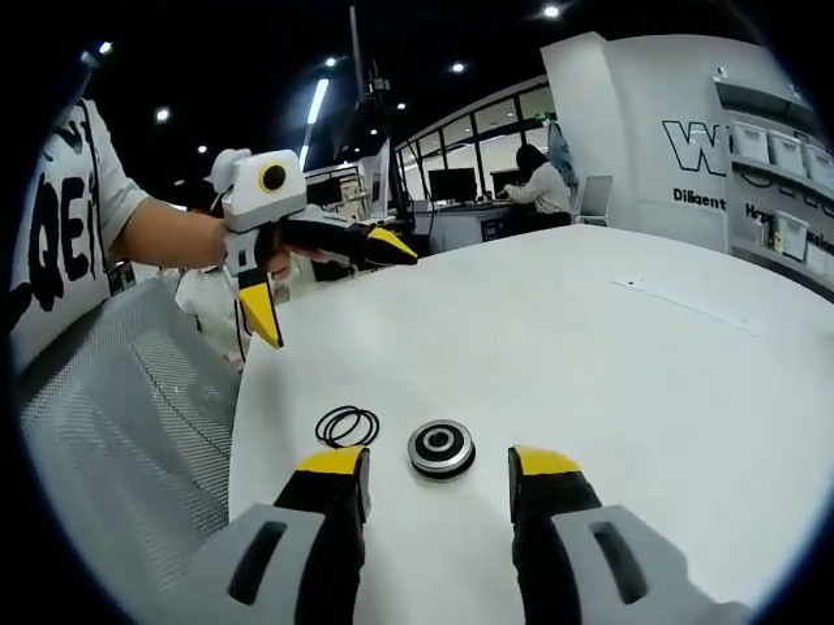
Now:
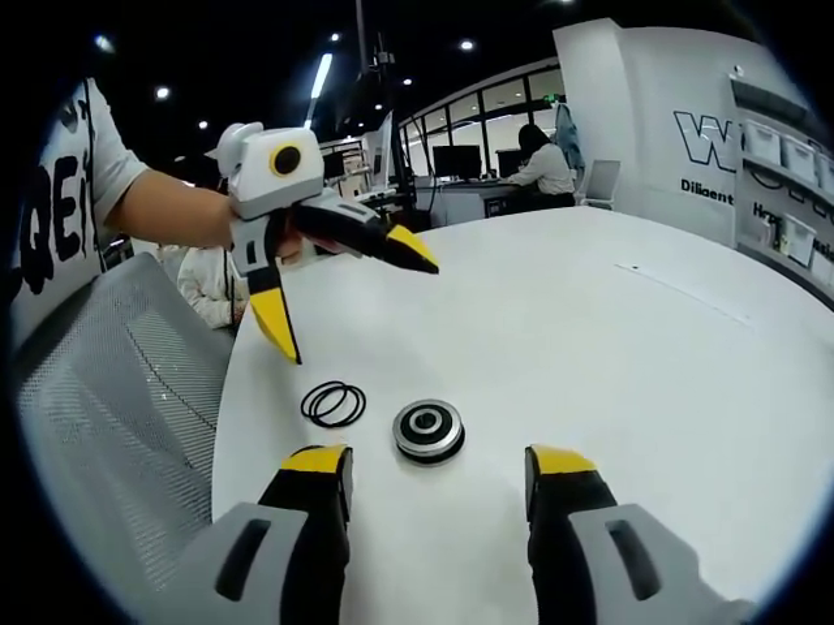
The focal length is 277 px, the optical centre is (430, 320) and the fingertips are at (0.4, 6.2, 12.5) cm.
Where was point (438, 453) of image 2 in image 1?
[450, 469]
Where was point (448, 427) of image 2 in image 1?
[460, 445]
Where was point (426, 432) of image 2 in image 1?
[439, 450]
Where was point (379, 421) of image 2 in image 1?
[394, 440]
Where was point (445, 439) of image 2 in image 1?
[456, 456]
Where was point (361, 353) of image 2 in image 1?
[369, 378]
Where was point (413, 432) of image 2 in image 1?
[427, 450]
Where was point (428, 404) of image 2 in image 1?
[440, 424]
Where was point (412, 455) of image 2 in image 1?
[426, 471]
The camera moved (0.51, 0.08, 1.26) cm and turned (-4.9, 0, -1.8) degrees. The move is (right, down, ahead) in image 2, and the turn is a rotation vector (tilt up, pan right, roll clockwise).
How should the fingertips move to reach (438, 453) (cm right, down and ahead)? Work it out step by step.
In image 1: (450, 469)
Lens distortion: too large to triangulate
Estimated depth ~ 14.6 cm
Right of the camera ~ 0.4 cm
Down from the camera ~ 7.7 cm
Offset = (right, down, depth) - fingertips = (0.4, 7.7, 14.6) - (0.4, 6.2, 12.5) = (0.0, 1.5, 2.1) cm
Is that point where the fingertips would close? no
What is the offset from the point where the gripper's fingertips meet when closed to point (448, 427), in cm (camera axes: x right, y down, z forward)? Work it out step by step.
In image 1: (460, 445)
Lens distortion: too large to triangulate
Estimated depth ~ 15.6 cm
Right of the camera ~ 1.1 cm
Down from the camera ~ 6.4 cm
Offset = (right, down, depth) - fingertips = (1.1, 6.4, 15.6) - (0.4, 6.2, 12.5) = (0.7, 0.2, 3.1) cm
Is that point where the fingertips would close? no
